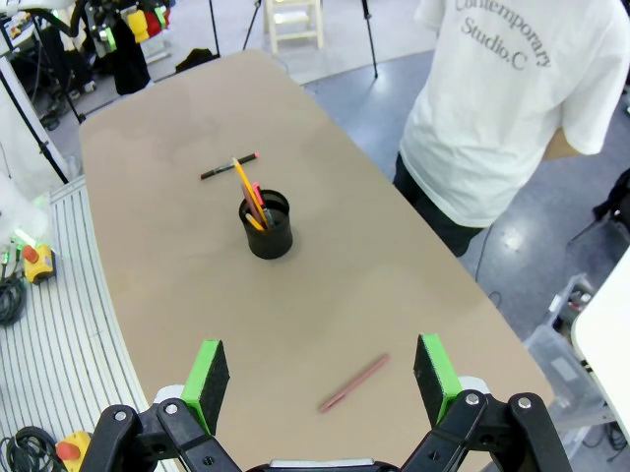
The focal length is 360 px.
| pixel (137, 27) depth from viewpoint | 140 cm |
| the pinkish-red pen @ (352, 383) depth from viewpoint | 52 cm |
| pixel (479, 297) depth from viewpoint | 59 cm |
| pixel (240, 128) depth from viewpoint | 81 cm |
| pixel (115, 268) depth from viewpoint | 63 cm |
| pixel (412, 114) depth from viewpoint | 81 cm |
